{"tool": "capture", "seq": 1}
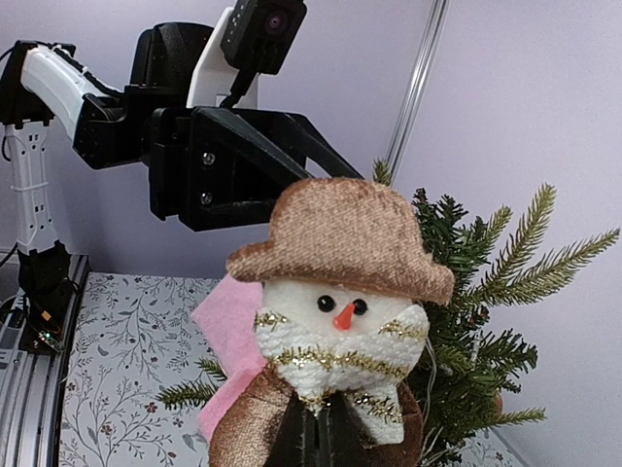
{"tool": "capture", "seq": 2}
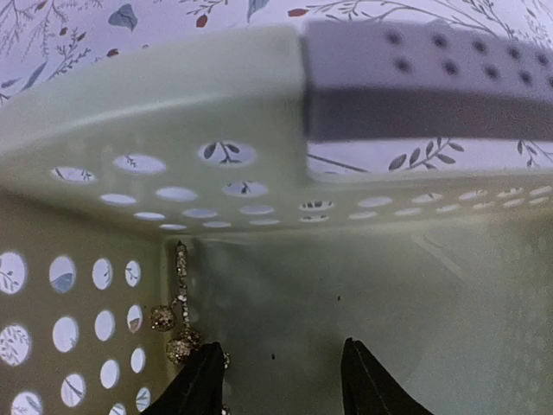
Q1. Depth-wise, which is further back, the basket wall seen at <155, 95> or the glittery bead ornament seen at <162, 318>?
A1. glittery bead ornament

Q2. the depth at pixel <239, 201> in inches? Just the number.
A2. 2.6

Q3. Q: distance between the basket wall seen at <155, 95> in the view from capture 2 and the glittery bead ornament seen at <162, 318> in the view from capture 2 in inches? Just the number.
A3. 3.4

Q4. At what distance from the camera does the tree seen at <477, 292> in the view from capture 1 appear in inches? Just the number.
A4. 7.6

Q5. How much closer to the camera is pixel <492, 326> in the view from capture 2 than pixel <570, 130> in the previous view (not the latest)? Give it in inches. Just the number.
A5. 14.1

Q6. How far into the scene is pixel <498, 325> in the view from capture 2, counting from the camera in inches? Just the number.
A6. 3.7

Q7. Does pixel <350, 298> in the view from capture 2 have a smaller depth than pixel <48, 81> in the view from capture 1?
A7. Yes.

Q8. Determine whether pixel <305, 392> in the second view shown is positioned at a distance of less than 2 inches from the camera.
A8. No.

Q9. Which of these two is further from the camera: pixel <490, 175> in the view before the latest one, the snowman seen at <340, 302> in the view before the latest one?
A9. pixel <490, 175> in the view before the latest one

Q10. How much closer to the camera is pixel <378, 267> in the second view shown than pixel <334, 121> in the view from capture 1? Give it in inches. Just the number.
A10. 26.3

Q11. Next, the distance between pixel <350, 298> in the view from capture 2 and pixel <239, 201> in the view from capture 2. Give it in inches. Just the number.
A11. 2.4

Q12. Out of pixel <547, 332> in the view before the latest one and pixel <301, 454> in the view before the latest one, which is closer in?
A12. pixel <301, 454> in the view before the latest one

